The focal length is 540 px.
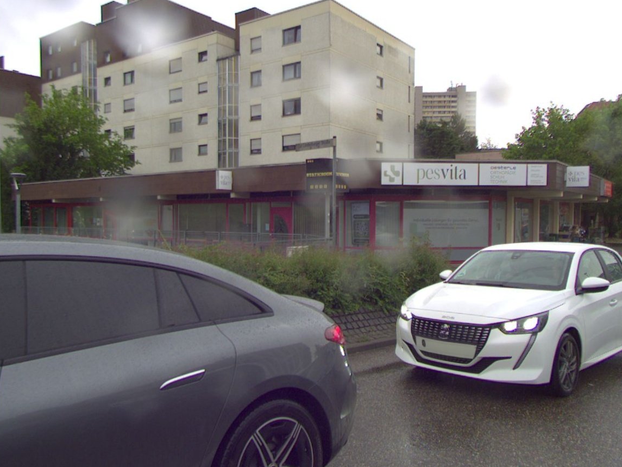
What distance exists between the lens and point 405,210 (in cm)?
2197

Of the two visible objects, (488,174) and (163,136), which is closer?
(488,174)

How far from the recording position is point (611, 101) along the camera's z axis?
4523 centimetres

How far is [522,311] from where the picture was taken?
518cm

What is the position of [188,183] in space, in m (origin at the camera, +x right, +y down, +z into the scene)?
(-6.03, -2.36, 25.92)

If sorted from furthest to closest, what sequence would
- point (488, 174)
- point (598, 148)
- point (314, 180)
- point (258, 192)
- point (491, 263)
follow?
point (598, 148) > point (258, 192) > point (488, 174) > point (314, 180) > point (491, 263)

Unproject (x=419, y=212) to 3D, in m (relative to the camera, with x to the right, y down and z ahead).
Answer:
(4.29, -0.82, 22.10)

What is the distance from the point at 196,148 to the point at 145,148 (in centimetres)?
738

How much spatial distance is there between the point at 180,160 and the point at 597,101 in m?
38.6

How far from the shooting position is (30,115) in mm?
38066

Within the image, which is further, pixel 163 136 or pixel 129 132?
pixel 163 136

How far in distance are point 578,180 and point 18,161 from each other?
34.3 m

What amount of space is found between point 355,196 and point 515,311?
1710 centimetres

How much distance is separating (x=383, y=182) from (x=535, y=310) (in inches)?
616

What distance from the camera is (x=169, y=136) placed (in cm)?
5058

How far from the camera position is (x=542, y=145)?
44688mm

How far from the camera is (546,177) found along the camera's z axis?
71.2 feet

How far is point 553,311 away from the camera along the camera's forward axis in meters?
5.21

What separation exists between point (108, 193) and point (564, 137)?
1331 inches

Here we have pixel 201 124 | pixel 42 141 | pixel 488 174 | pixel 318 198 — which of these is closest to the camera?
pixel 488 174

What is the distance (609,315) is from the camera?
20.1 ft

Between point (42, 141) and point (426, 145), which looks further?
point (426, 145)

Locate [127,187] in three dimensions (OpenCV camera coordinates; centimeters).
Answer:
(-1000, -243, 2860)
